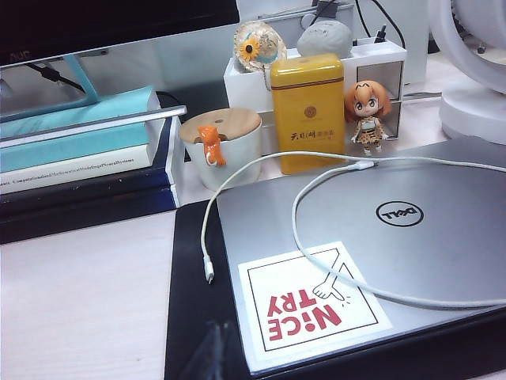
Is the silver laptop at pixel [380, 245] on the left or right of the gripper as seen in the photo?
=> right
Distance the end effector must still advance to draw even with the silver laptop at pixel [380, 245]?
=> approximately 17.2 centimetres
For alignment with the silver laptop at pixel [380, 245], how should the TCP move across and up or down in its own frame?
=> right by 10.8 centimetres / down by 11.6 centimetres
